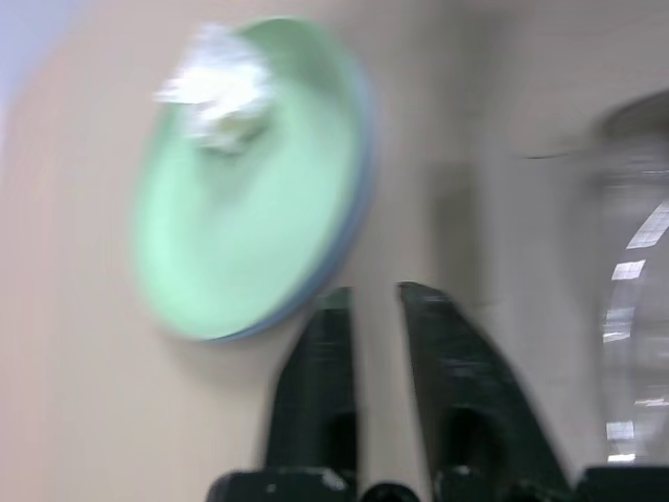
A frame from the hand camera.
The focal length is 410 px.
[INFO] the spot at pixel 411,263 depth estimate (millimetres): 187
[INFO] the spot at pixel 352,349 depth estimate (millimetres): 76
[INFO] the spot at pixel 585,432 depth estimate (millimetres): 142
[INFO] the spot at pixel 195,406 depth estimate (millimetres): 253
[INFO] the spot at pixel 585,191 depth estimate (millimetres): 156
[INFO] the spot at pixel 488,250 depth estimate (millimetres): 170
